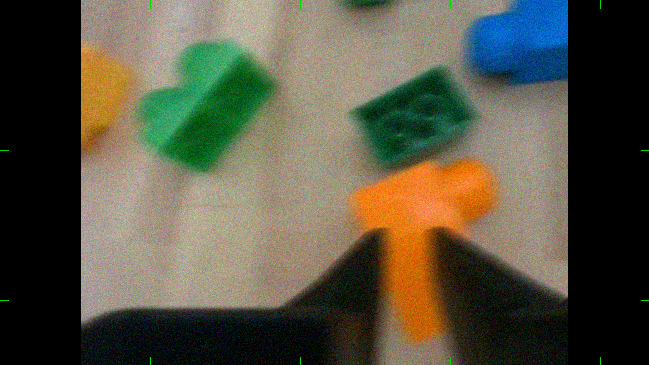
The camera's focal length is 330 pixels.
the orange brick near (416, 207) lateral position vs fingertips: Right by 0.6 cm
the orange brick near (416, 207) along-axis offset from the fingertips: 2.4 cm
